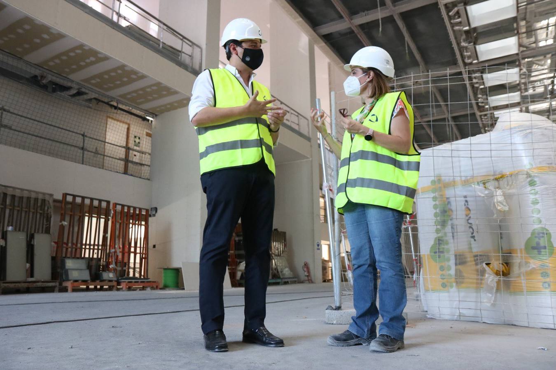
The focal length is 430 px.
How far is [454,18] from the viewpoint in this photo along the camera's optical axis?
9.49 metres

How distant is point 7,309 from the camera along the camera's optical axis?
3467 mm

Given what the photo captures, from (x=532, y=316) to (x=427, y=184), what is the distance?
110cm

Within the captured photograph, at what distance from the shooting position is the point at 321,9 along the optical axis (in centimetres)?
1146

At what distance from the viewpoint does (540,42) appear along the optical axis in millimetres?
10188

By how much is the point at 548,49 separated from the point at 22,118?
466 inches

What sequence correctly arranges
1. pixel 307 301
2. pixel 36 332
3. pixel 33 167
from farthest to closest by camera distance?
pixel 33 167
pixel 307 301
pixel 36 332

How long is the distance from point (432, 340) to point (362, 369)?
2.89 feet

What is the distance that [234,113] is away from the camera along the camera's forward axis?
6.29 feet

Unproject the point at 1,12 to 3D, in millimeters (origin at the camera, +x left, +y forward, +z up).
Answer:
(4184, 6547, 2610)

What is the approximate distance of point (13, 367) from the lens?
4.41ft

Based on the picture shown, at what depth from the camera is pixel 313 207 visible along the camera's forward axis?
45.4 feet

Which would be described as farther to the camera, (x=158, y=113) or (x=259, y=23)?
(x=259, y=23)

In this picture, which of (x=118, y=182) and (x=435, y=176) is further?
(x=118, y=182)

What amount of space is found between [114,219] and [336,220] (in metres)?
7.29

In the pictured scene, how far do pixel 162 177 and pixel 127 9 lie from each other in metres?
4.99

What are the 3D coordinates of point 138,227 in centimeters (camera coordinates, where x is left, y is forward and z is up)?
(313, 974, -95)

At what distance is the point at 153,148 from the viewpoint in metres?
10.5

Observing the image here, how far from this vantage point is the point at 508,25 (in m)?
9.37

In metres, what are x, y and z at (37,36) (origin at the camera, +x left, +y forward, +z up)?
(4.02, 7.23, 2.48)

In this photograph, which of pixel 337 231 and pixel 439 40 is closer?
pixel 337 231

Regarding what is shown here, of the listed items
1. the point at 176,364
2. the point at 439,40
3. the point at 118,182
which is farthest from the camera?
the point at 439,40

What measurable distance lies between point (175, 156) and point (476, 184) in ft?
25.9
